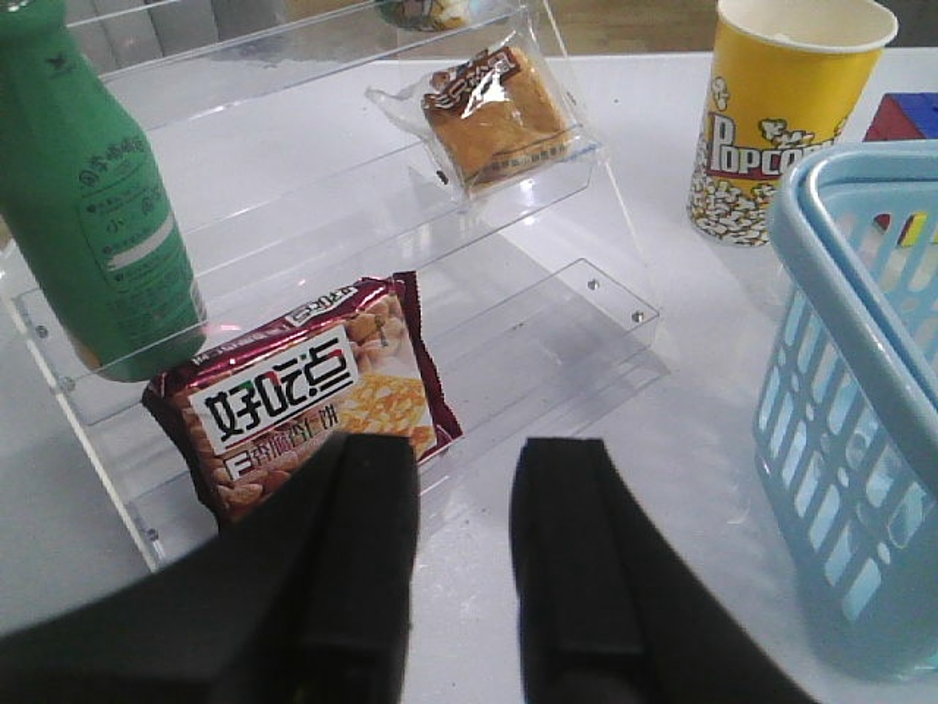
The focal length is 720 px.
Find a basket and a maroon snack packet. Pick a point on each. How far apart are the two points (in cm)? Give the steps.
Basket: at (844, 429), depth ≈ 32.7 cm
Maroon snack packet: at (343, 363), depth ≈ 36.9 cm
Gap across the image ≈ 23.5 cm
Depth gap = 36.9 − 32.7 = 4.2 cm
Distance = √(gap across the image² + depth gap²) = √(23.5² + 4.2²) = 23.9 cm
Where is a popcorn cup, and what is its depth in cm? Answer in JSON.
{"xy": [793, 59], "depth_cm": 48.1}
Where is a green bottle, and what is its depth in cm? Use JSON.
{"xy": [85, 211], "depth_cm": 29.5}
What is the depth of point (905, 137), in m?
0.573
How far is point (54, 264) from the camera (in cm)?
31.1
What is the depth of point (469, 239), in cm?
45.0
